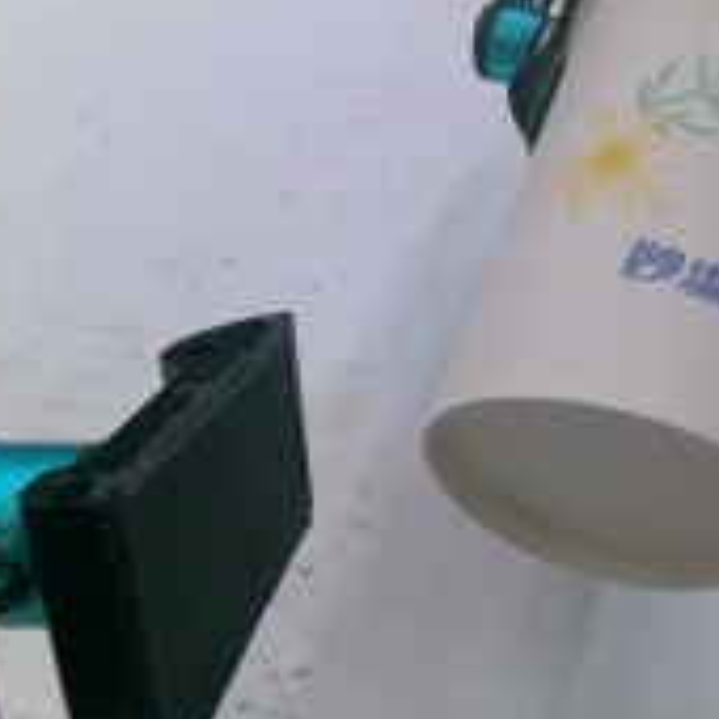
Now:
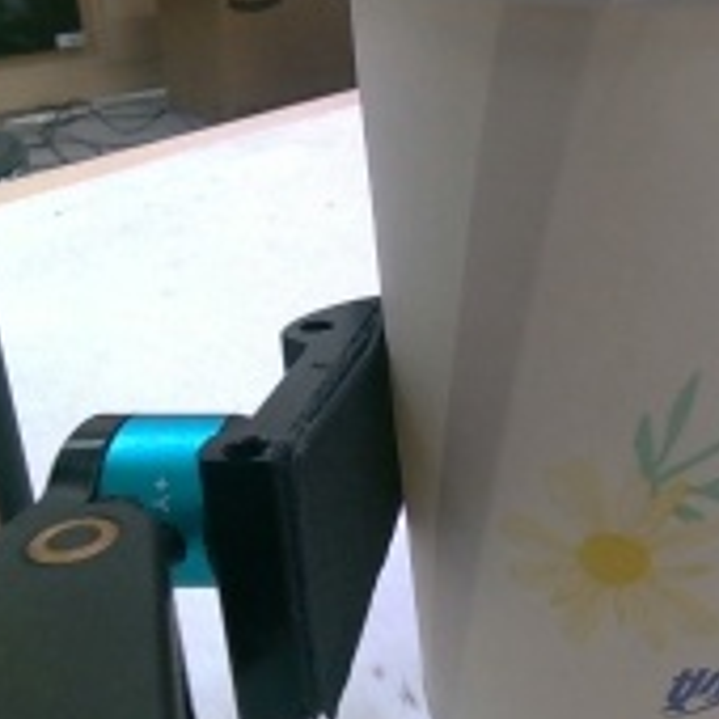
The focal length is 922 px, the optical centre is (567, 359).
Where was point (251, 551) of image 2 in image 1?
on the gripper
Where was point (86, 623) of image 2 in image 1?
on the gripper
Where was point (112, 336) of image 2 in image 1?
out of view
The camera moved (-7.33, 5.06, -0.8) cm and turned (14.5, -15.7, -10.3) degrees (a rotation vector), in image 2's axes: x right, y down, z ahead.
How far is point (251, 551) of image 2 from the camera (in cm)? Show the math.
Same point in image 1: it moves with the camera, so can't triangulate
Estimated depth ≈ 6.8 cm
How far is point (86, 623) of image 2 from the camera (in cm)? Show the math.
Same point in image 1: it moves with the camera, so can't triangulate
Estimated depth ≈ 5.7 cm
